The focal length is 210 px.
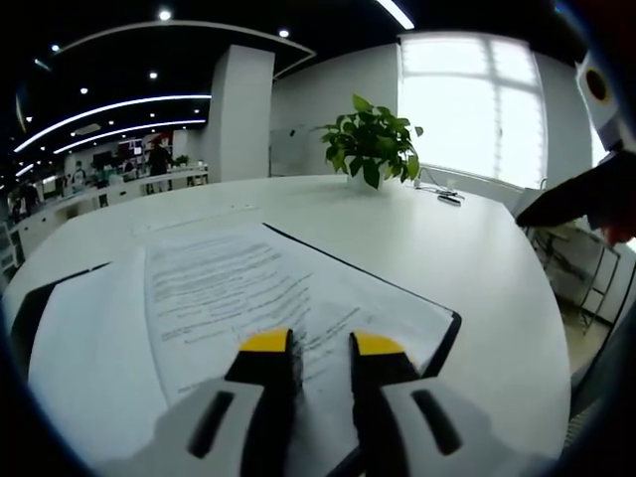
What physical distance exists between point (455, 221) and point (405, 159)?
14.36 inches

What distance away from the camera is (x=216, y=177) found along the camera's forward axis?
2.451 metres

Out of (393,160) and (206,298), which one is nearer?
(206,298)

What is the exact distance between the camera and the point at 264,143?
2.667 metres

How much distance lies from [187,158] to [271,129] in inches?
98.31

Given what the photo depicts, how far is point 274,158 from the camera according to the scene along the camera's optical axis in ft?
11.092

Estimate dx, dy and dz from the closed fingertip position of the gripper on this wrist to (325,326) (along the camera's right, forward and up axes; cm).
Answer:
(0.0, 0.8, 0.3)

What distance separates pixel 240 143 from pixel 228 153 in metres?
0.227

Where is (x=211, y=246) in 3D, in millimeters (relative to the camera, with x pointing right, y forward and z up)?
(-128, 222, -10)

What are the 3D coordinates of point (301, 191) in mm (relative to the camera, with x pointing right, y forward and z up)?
(-63, 682, 157)

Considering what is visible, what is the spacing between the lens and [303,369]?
0.093m

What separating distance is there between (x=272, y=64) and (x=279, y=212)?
312.1 centimetres

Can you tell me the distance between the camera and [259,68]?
2111 mm

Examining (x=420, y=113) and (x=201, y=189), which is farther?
(x=420, y=113)

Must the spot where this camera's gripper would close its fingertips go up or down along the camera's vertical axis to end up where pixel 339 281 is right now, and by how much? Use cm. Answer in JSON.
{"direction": "up", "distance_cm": 2.2}

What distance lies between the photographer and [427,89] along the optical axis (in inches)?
65.72

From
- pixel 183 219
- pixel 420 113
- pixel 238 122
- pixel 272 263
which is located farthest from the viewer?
pixel 238 122

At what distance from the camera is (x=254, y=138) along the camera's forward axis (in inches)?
99.53

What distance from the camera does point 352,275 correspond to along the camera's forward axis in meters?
0.182

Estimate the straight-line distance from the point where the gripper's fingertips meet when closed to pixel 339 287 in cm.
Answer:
5.3

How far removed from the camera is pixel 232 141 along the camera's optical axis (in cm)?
230.9

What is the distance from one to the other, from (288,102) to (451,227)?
369.6cm

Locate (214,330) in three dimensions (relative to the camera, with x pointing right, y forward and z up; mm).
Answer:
(-67, 111, -58)

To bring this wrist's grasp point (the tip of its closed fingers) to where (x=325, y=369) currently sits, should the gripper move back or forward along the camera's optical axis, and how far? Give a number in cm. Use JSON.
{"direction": "back", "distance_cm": 2.2}

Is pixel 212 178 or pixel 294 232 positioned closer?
pixel 294 232

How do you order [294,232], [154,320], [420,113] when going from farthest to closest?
[420,113], [294,232], [154,320]

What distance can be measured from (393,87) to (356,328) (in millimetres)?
2731
